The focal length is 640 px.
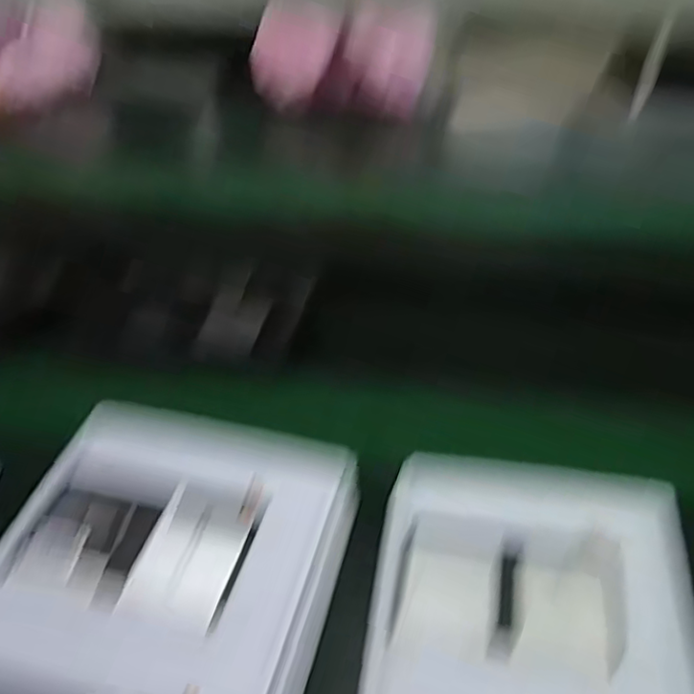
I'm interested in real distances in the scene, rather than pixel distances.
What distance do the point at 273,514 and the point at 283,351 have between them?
0.923 ft

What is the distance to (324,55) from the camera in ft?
4.295

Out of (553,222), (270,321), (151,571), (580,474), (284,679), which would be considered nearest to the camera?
(284,679)

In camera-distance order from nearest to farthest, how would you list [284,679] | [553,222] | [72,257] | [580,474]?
[284,679]
[580,474]
[72,257]
[553,222]

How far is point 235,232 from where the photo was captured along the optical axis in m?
0.847

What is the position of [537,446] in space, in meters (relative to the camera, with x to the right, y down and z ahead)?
(0.349, 0.181, 1.129)

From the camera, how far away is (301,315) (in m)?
0.781

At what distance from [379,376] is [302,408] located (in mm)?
109

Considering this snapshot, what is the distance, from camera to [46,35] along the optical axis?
1.379 m

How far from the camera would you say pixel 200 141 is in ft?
8.206

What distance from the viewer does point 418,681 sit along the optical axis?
0.456 meters

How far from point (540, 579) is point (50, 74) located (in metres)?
1.360

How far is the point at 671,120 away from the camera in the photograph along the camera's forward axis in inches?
99.36

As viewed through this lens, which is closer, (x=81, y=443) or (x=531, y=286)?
(x=81, y=443)

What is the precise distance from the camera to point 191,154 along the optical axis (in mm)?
2501

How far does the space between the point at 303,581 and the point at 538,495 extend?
0.719 ft

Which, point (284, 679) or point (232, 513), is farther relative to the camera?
point (232, 513)

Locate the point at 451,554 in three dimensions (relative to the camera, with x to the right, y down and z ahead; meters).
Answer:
(0.089, 0.172, 0.519)

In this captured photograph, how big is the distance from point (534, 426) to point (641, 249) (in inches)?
14.63

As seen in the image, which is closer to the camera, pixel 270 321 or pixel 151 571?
pixel 151 571

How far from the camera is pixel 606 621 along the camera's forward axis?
1.567 feet

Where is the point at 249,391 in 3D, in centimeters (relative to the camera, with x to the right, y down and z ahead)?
(-10.5, 5.1, 73.6)

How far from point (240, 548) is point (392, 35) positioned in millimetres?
1058
